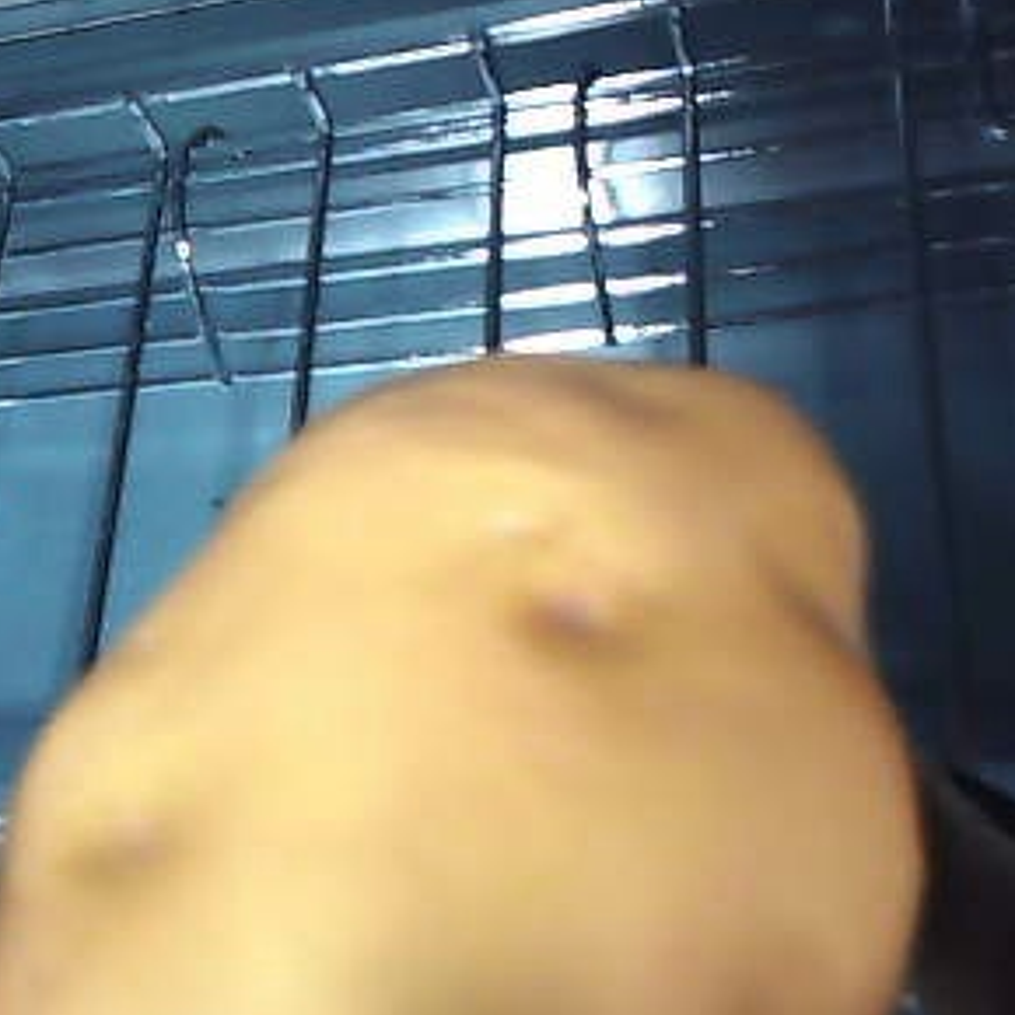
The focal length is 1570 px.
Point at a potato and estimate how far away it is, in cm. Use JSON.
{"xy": [449, 838], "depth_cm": 8.3}
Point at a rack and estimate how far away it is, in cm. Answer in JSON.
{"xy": [68, 344], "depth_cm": 29.2}
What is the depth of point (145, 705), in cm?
9.7
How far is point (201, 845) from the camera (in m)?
0.087
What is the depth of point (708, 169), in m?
0.273
